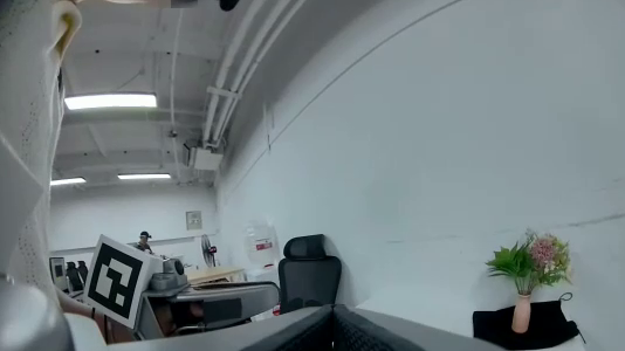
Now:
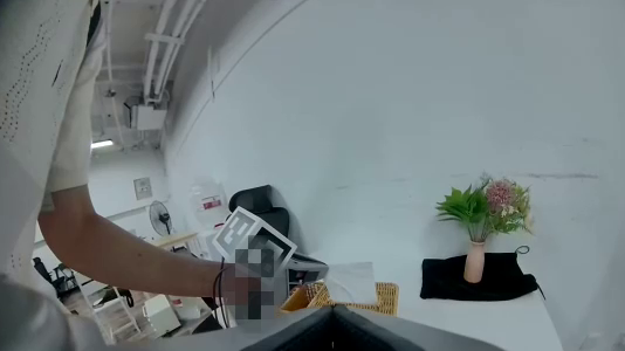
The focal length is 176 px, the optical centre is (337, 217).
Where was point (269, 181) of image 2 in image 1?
[323, 231]
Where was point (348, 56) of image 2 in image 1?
[398, 122]
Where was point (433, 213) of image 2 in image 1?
[483, 269]
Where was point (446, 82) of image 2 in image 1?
[489, 145]
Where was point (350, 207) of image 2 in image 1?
[403, 261]
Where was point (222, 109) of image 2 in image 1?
[279, 161]
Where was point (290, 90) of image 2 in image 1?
[345, 151]
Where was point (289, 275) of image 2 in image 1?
hidden
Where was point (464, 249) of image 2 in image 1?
[512, 301]
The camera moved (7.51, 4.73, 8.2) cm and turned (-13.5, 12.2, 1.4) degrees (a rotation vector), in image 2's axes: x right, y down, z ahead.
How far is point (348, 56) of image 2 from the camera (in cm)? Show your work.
Match in image 1: (398, 122)
Lens distortion: too large to triangulate
Depth ≈ 58.4 cm
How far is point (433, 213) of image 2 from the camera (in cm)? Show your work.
Match in image 1: (483, 269)
Lens distortion: too large to triangulate
Depth ≈ 57.7 cm
